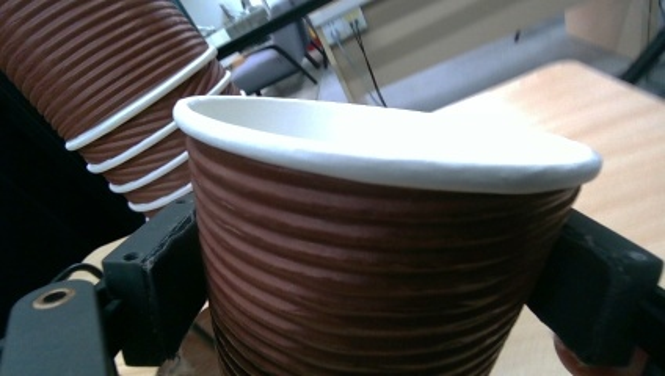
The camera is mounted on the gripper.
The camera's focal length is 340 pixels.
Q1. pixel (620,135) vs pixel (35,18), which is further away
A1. pixel (620,135)

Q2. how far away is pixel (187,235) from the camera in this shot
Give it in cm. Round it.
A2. 8 cm

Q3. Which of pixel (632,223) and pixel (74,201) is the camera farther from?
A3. pixel (74,201)

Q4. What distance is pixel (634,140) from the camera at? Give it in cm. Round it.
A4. 28 cm

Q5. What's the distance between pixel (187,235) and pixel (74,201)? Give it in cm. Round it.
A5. 150 cm

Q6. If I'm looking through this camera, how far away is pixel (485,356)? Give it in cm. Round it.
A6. 7 cm

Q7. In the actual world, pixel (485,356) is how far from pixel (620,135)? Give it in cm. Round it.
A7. 32 cm

